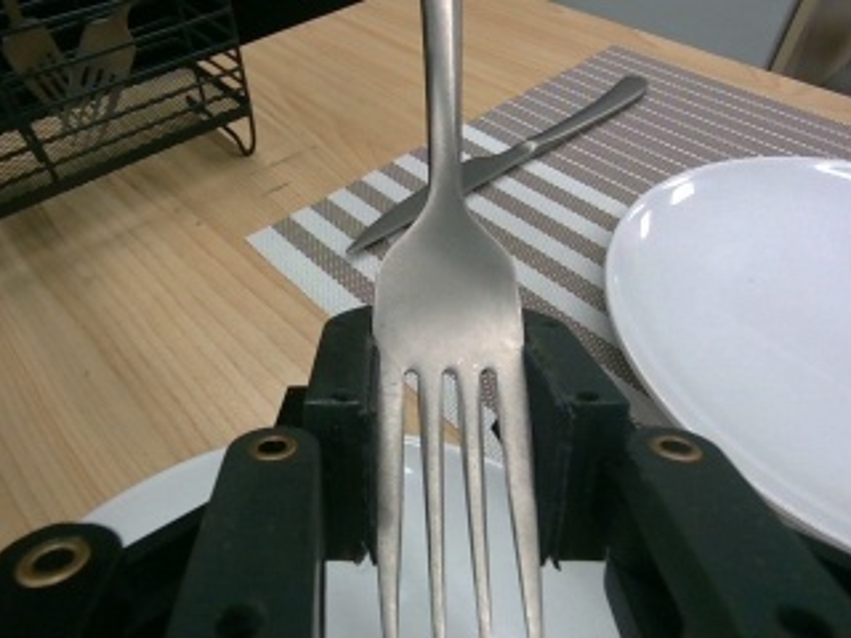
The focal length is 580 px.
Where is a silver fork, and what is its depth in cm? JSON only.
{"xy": [445, 296], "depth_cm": 9.8}
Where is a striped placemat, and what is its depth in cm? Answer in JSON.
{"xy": [551, 206], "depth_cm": 28.2}
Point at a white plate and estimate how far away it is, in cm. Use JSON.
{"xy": [783, 261], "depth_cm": 24.4}
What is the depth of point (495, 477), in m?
0.185
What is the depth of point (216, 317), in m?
0.242
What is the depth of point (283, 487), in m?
0.062
